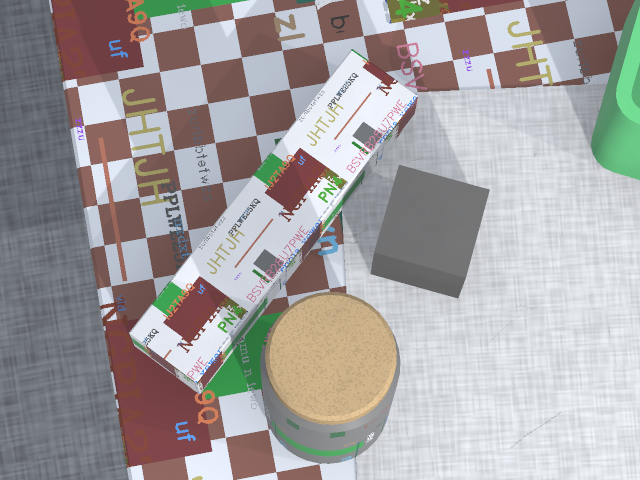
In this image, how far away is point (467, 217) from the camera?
100.5 cm

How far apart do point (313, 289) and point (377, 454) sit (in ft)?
0.312

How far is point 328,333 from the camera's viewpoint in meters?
0.903

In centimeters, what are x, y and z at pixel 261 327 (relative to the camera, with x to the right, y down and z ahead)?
(-3.1, 4.7, 104.0)

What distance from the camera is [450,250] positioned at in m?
1.000

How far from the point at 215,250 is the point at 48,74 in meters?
1.018

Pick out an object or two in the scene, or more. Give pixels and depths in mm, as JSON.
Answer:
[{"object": "box", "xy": [274, 221], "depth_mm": 1016}]

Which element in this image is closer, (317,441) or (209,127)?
(317,441)

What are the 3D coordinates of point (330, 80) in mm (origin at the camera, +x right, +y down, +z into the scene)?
(6, -85, 1036)

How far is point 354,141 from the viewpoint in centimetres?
102.7

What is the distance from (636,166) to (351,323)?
0.727ft

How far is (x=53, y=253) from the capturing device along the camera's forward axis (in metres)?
1.943

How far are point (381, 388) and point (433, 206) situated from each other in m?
0.142

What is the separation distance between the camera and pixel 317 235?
3.400ft

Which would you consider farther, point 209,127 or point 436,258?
point 209,127

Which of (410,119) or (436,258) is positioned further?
(410,119)

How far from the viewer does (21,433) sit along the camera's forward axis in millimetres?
1899

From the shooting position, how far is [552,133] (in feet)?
3.503
